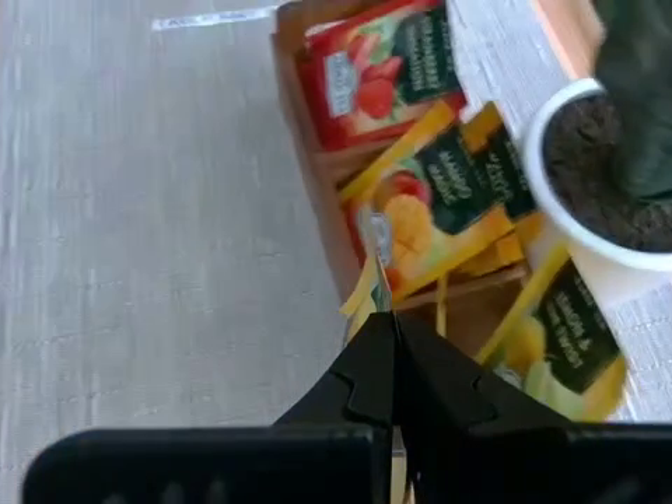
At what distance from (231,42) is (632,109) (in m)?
0.245

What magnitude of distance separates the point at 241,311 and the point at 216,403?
4.5 cm

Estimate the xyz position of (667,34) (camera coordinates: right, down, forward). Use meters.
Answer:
(0.078, -0.051, 0.103)

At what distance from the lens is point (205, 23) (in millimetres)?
302

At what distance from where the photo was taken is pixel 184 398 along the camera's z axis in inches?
8.44

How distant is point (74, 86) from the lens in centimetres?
28.2

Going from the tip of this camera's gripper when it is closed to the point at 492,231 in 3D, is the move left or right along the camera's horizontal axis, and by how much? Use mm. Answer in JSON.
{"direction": "right", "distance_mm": 41}

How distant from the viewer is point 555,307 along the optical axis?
154 millimetres

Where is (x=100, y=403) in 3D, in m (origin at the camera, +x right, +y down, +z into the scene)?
(-0.110, 0.071, 0.214)

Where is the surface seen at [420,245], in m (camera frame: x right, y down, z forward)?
(0.034, -0.003, 0.181)

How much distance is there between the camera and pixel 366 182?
20.8 cm

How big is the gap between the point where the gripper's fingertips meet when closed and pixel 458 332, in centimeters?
7.9

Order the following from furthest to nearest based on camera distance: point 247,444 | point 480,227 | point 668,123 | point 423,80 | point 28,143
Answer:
point 28,143 > point 423,80 > point 480,227 > point 668,123 > point 247,444

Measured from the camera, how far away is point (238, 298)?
232 millimetres

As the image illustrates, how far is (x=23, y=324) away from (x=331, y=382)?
0.725 ft

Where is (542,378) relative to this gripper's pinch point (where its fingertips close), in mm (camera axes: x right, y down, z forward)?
(55, 24, 43)

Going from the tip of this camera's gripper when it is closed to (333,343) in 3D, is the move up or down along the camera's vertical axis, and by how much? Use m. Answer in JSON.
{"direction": "down", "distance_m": 0.026}

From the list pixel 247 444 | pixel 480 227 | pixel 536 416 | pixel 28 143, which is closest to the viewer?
pixel 247 444

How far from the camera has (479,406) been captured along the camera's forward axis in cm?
6.1

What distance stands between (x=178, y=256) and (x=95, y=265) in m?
0.042

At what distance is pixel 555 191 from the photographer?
6.92 inches

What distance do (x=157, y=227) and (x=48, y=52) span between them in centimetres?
14.9

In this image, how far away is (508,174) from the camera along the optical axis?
18.4cm

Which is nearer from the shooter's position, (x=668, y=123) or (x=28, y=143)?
(x=668, y=123)

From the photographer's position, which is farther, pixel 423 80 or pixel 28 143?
pixel 28 143

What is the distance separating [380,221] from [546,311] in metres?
0.076

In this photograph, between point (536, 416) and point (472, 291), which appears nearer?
point (536, 416)
